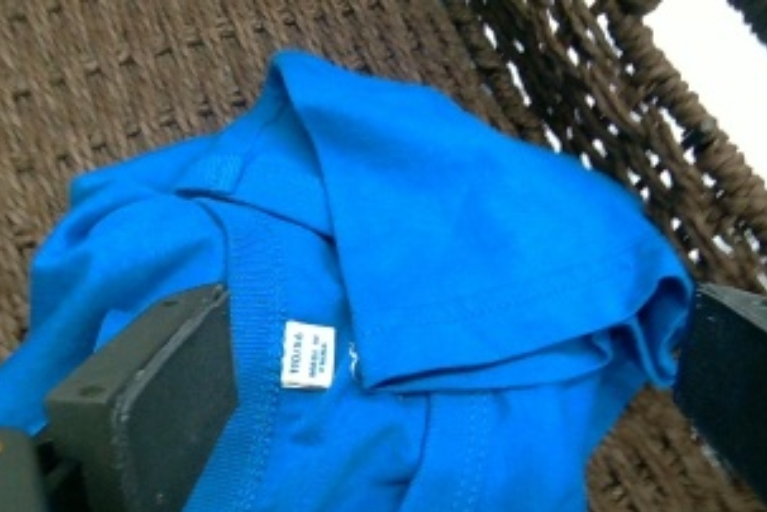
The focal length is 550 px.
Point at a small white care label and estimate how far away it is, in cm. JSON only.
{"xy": [307, 353], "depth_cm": 12.9}
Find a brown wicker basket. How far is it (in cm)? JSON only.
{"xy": [16, 115], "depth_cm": 17.3}
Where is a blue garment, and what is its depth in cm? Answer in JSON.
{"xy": [472, 254], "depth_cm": 14.6}
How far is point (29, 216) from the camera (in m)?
0.164
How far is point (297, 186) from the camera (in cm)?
15.5
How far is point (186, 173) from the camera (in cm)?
15.1
